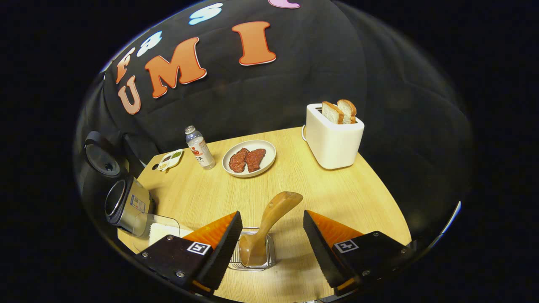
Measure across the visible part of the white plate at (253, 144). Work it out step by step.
True span ≈ 19.7 cm
Edge pixels: (223, 165), (276, 152)
Apparent span = √((276 - 223)² + (165 - 152)²) = 55 px
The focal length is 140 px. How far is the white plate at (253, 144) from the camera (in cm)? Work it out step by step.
Distance from the camera = focal length · true span / apparent span = 140 · 19.7 / 55 = 50.1 cm
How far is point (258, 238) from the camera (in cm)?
14.8
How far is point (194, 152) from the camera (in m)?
0.420
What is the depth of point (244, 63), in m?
0.443
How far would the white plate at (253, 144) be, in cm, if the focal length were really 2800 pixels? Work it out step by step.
Distance from the camera = focal length · true span / apparent span = 2800 · 19.7 / 55 = 1002.9 cm
